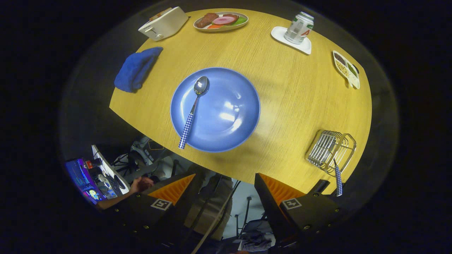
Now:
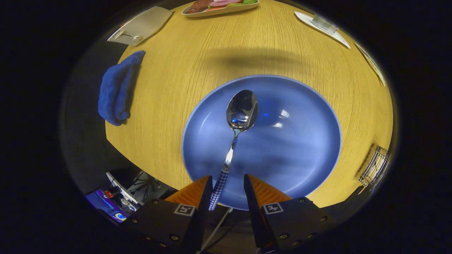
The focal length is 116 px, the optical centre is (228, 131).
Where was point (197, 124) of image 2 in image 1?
[184, 92]
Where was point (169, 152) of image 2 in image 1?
[162, 111]
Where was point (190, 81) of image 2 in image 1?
[187, 72]
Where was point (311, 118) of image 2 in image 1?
[246, 94]
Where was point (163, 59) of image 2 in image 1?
[175, 57]
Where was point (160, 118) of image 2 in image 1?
[163, 90]
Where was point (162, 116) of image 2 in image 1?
[165, 89]
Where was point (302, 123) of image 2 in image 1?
[239, 96]
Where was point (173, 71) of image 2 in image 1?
[179, 65]
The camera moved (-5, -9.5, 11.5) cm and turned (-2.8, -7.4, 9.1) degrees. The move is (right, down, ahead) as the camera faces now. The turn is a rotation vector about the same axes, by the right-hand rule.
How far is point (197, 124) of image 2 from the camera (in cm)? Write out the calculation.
Same point in image 1: (184, 92)
Lens distortion: too large to triangulate
Estimated depth: about 14.1 cm
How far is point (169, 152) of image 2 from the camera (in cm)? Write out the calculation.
Same point in image 1: (162, 111)
Lens distortion: too large to triangulate
Estimated depth: about 18.7 cm
